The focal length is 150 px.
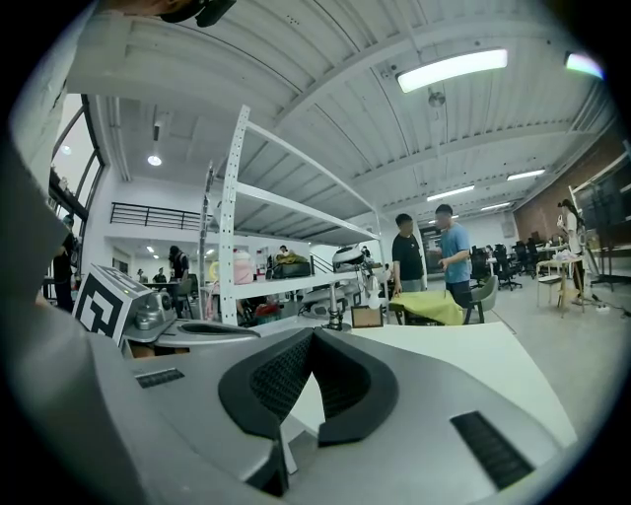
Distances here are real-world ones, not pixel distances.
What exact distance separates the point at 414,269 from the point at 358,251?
95.2cm

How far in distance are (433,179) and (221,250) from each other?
4.312m

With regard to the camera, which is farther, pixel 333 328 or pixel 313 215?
pixel 313 215

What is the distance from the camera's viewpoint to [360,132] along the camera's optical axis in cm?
174.5

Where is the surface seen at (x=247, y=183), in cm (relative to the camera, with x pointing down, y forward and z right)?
(-59.1, 114.9, -58.3)

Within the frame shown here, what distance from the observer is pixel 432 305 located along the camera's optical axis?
106.2 cm

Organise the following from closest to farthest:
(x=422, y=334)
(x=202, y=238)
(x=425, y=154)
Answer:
(x=422, y=334)
(x=202, y=238)
(x=425, y=154)

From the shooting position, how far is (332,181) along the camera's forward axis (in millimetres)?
1277

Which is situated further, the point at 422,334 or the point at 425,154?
the point at 425,154

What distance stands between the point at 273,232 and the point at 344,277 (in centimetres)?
73.0

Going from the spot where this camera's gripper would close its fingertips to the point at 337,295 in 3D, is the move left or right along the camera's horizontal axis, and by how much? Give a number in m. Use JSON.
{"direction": "right", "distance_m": 0.199}

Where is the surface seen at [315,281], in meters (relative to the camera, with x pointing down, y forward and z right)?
(0.159, 0.799, -0.004)

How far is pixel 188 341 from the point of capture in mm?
95

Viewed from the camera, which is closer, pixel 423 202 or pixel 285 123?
pixel 285 123

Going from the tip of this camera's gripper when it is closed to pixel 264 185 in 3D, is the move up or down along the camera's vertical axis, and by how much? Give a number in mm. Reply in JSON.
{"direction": "up", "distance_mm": 647}

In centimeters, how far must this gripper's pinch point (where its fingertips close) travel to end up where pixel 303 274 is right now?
109.4

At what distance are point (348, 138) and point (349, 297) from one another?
2182 millimetres

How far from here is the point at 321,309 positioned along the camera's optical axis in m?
1.174

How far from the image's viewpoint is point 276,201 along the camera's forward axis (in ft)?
2.266

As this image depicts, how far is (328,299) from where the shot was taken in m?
1.194

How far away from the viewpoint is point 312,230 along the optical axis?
135.0cm

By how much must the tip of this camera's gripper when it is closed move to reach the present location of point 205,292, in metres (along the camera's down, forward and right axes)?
(0.204, 0.707, -0.703)

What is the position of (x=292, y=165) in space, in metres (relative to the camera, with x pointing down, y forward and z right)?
(-0.651, 1.007, -0.174)

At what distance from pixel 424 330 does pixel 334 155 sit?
260.2 centimetres

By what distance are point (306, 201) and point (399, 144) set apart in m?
1.923

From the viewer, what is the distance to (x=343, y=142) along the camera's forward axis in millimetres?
1940

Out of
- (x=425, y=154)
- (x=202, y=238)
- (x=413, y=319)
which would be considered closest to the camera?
(x=202, y=238)
